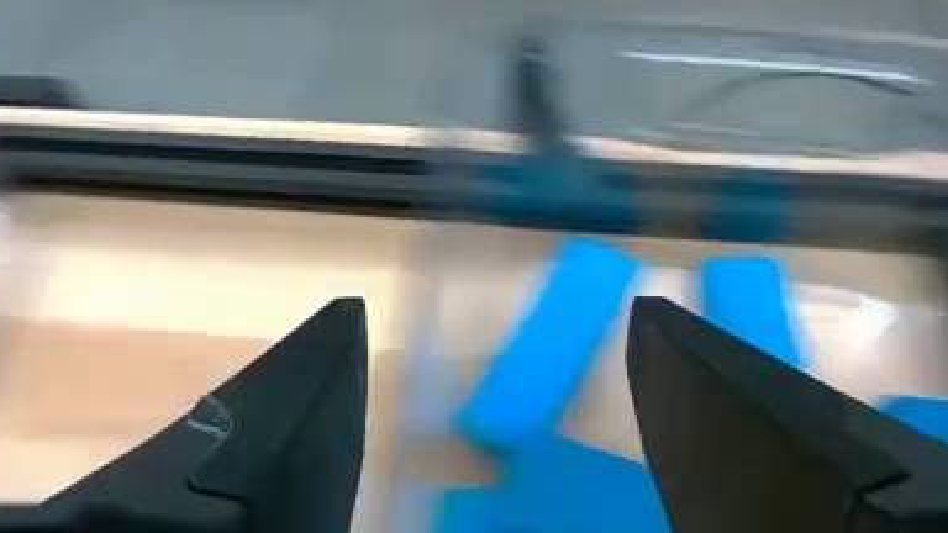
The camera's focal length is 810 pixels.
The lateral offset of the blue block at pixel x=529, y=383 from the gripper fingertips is 0.016 m to the right.
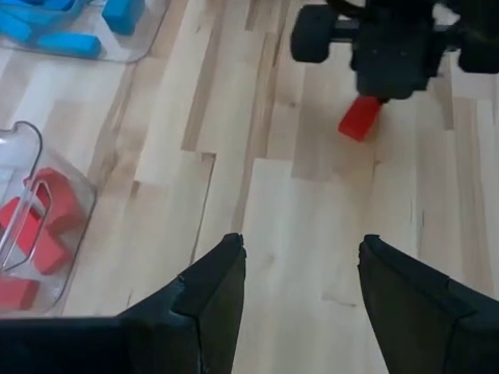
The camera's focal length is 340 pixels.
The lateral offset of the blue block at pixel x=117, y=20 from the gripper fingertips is 0.209 m to the left.
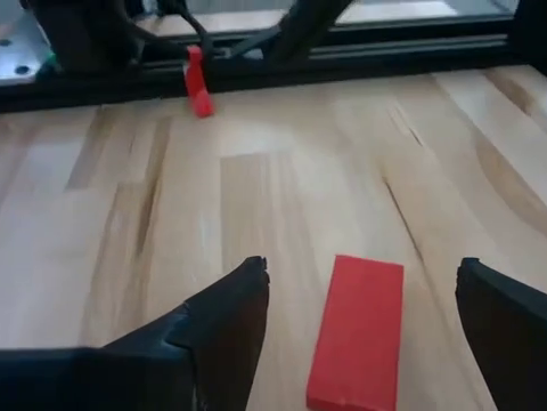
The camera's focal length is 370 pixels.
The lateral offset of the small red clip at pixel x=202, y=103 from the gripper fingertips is 0.102 m to the left.
